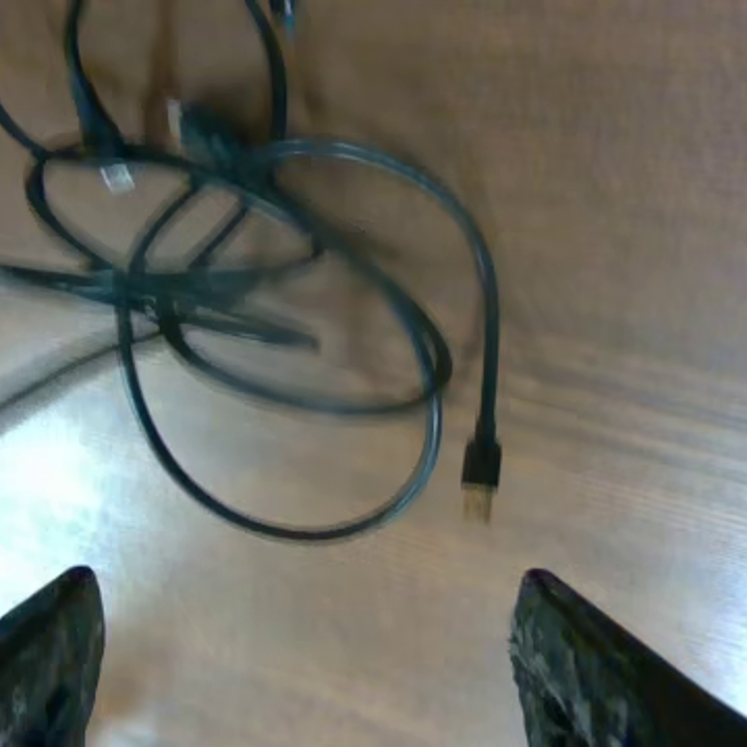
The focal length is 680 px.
fingertip plane to the small plug at x=480, y=501 ... 6.7 inches.
lateral gap to the small plug at x=480, y=501 ... Right 2.9 inches.
